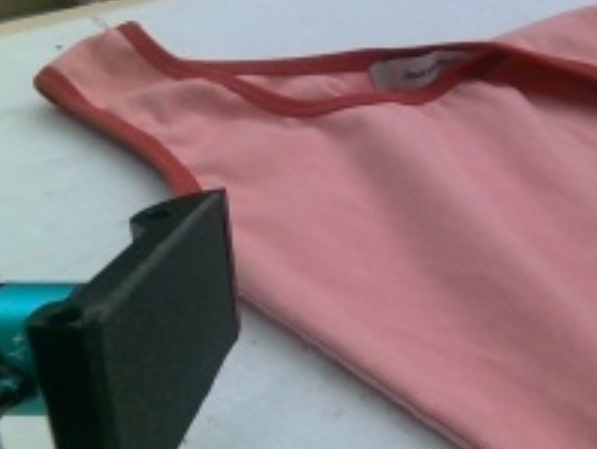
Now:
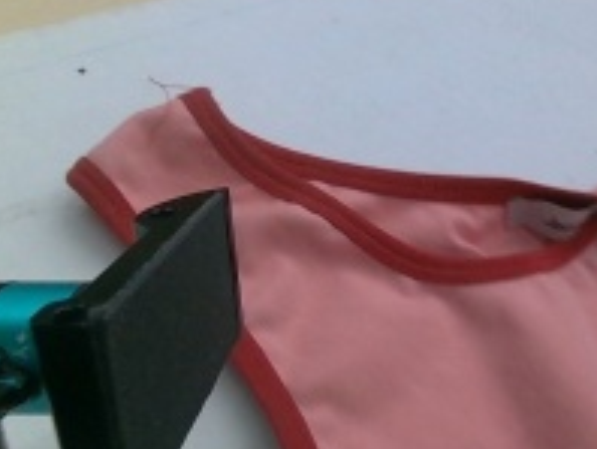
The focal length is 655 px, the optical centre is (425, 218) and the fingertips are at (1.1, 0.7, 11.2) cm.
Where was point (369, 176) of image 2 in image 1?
[261, 65]
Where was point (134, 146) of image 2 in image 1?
[83, 58]
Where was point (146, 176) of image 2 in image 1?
[94, 78]
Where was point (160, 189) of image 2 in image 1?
[106, 87]
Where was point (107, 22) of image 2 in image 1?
[81, 21]
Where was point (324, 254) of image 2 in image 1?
[225, 111]
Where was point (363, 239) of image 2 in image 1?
[253, 96]
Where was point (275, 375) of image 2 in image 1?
[180, 163]
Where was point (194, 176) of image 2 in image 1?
[128, 75]
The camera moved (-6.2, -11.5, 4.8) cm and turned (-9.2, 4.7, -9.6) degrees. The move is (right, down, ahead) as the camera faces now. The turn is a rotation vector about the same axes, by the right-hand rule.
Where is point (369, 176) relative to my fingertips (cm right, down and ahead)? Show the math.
Match in image 1: (261, 65)
Lens distortion: small
Corrected for the turn = (261, 65) rotated by (9.2, -4.7, 9.6) degrees = (231, -89)
Disparity in y = -89 - 176 = -265 px
Pixels from centre = -89 - 218 = -307 px
Depth = (focal length · move down - pixels from centre · move ahead) / disparity = (655 · (-11.5) - (-307) · 4.8) / (-265) = (-7532.5 - (-1473.6)) / (-265) = -6058.9 / (-265) = 22.9 cm
Right of the camera = (x - centre x) · depth / focal length = (369 - 425) · 22.9 / 655 = -2.0 cm
Down from the camera = (y - centre y) · depth / focal length = (176 - 218) · 22.9 / 655 = -1.5 cm
Offset = (right, down, depth) - fingertips = (-2.0, -1.5, 22.9) - (1.1, 0.7, 11.2) = (-3.1, -2.2, 11.7) cm
Between the fingers? no
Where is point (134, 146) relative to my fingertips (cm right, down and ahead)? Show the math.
Match in image 1: (83, 58)
Lens distortion: small
Corrected for the turn = (83, 58) rotated by (9.2, -4.7, 9.6) degrees = (32, -137)
Disparity in y = -137 - 146 = -283 px
Pixels from centre = -137 - 218 = -355 px
Depth = (focal length · move down - pixels from centre · move ahead) / disparity = (655 · (-11.5) - (-355) · 4.8) / (-283) = (-7532.5 - (-1704)) / (-283) = -5828.5 / (-283) = 20.6 cm
Right of the camera = (x - centre x) · depth / focal length = (134 - 425) · 20.6 / 655 = -9.2 cm
Down from the camera = (y - centre y) · depth / focal length = (146 - 218) · 20.6 / 655 = -2.3 cm
Offset = (right, down, depth) - fingertips = (-9.2, -2.3, 20.6) - (1.1, 0.7, 11.2) = (-10.3, -3.0, 9.4) cm
Between the fingers? no
